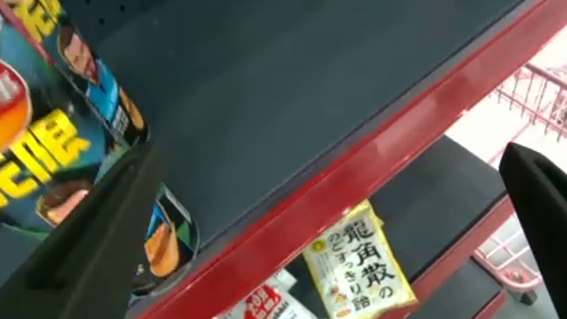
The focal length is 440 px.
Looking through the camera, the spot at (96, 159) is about 20.1 centimetres away.
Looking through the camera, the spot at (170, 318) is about 28.0 centimetres away.
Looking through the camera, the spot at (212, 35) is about 42.4 centimetres away.
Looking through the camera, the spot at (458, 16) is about 35.1 centimetres away.
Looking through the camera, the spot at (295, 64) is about 36.7 centimetres away.
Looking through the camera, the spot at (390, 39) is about 35.6 centimetres away.
